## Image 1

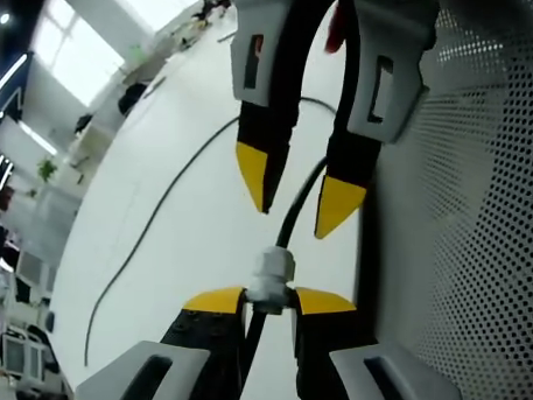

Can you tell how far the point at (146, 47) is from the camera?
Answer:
It's roughly 229 centimetres from the lens.
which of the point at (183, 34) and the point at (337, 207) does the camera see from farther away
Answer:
The point at (183, 34) sits farther back.
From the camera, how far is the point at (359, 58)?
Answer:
Around 7 centimetres.
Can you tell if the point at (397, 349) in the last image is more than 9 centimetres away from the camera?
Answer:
no
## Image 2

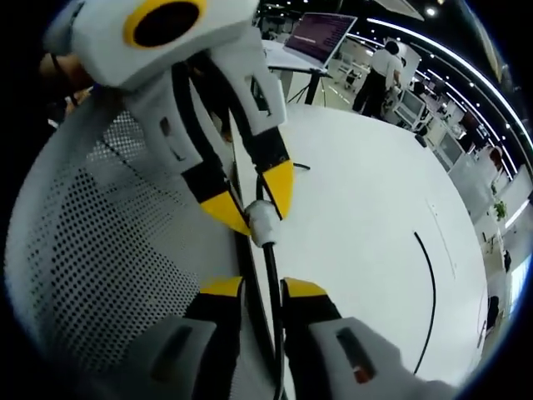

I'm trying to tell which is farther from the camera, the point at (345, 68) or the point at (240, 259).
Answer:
Probably the point at (345, 68).
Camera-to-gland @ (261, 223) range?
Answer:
11 centimetres or so.
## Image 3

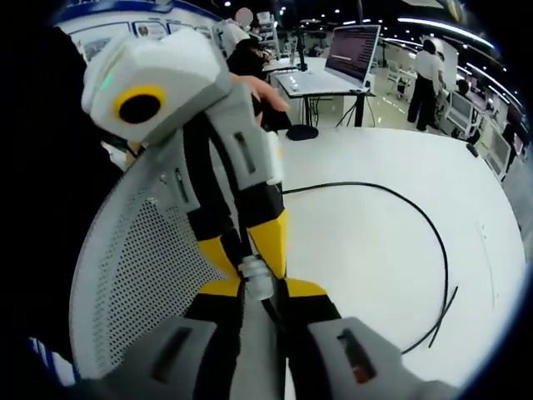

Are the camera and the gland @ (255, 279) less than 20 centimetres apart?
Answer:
yes
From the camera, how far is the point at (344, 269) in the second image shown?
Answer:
Somewhere near 25 centimetres.
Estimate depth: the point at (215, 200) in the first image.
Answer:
It's about 41 centimetres away.
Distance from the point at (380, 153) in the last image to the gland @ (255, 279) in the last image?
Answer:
That's roughly 50 centimetres.
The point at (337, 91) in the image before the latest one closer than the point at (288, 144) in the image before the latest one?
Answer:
no
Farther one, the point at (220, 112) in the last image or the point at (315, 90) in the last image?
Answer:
The point at (315, 90) in the last image.
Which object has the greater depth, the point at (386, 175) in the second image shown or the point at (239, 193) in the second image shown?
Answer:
Farther: the point at (386, 175) in the second image shown
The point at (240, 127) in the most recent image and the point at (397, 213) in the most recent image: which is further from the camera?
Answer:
The point at (397, 213) in the most recent image.
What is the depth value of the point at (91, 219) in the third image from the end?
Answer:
It's about 74 centimetres away.
